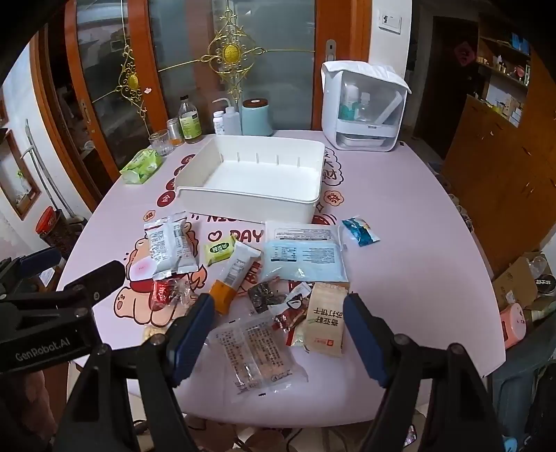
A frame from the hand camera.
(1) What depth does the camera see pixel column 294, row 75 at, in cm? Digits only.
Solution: 59.6
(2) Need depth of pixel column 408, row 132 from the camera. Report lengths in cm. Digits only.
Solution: 250.9
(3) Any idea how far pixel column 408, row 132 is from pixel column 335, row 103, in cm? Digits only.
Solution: 297.2
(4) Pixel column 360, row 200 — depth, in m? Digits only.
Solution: 0.481
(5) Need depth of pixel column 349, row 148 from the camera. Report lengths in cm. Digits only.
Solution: 62.8
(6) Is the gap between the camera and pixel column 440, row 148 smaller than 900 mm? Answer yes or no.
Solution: no
